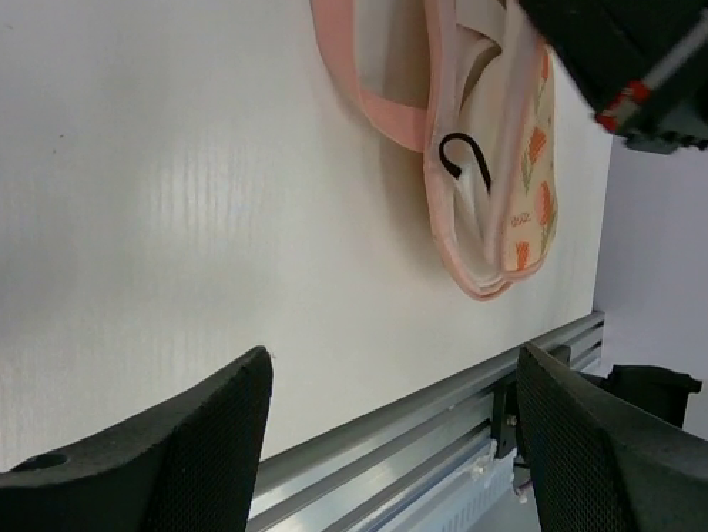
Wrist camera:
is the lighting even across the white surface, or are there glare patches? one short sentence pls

It's uneven, with a soft, streaky glare patch on the left part of the surface.

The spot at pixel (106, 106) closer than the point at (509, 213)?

yes

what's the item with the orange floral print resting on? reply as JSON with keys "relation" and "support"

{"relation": "on", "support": "white tabletop"}

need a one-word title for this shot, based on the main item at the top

Bag

